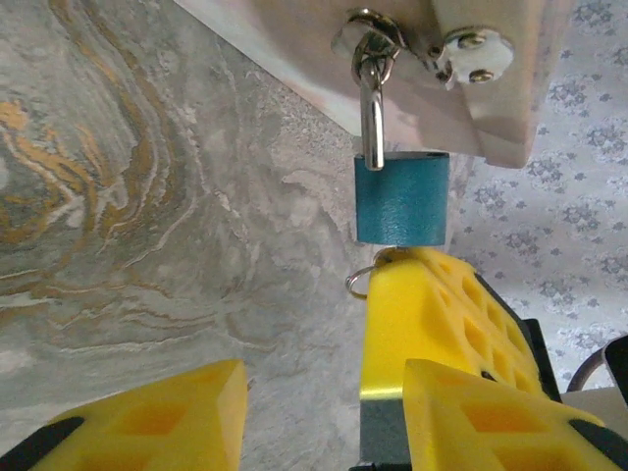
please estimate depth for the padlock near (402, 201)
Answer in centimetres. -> 9.9 cm.
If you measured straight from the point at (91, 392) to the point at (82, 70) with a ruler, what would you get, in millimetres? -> 87 mm.
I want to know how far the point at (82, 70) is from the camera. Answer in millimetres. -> 85 mm.
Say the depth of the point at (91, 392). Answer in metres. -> 0.110 m.
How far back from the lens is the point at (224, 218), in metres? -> 0.138 m.
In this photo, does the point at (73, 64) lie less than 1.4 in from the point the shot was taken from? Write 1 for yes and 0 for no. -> 0
